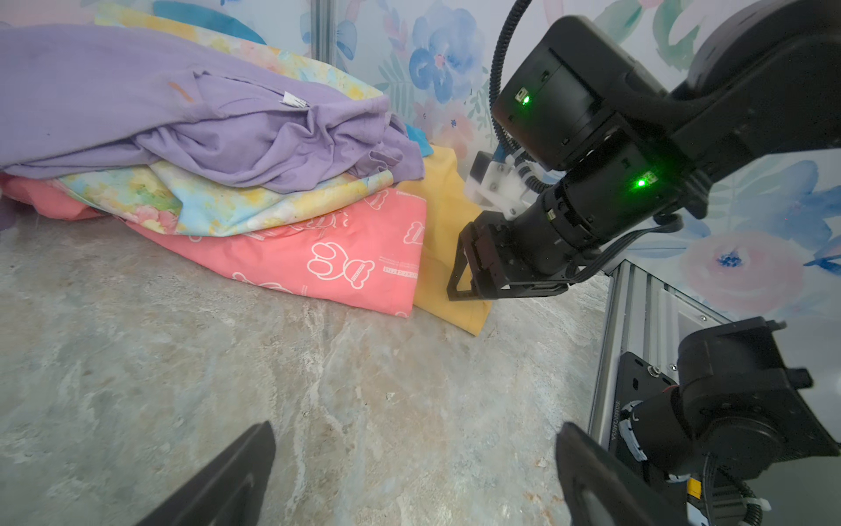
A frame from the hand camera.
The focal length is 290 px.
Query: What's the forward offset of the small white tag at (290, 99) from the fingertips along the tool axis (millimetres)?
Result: Approximately 320 millimetres.
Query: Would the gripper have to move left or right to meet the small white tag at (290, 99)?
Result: Left for the small white tag at (290, 99).
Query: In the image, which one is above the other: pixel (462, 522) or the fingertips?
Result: The fingertips appear above pixel (462, 522) in the image.
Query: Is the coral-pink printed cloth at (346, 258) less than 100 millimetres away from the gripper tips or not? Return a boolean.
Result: false
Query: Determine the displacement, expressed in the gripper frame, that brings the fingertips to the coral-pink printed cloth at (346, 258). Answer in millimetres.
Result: Go 69 millimetres to the left, 42 millimetres down and 224 millimetres forward.
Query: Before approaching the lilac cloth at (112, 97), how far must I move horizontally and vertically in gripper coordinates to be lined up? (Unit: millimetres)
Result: The sideways and vertical offset from the gripper's axis to the lilac cloth at (112, 97) is 239 millimetres to the left and 98 millimetres up.
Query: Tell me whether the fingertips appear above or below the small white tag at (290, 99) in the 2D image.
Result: In the 2D image, the fingertips are below the small white tag at (290, 99).
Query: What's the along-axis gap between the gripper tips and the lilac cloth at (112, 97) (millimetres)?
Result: I'd say 210 millimetres.
